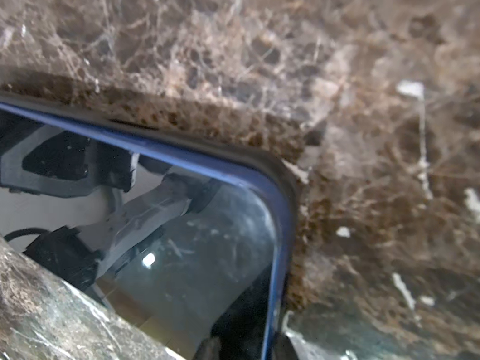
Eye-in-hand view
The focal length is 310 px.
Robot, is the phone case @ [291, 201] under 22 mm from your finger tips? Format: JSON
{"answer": false}
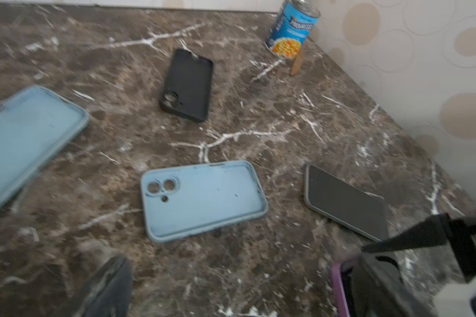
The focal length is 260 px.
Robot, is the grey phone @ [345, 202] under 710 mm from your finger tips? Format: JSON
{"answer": true}
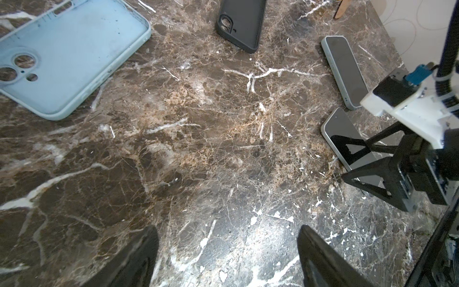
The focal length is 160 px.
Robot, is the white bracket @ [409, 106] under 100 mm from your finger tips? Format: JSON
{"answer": false}
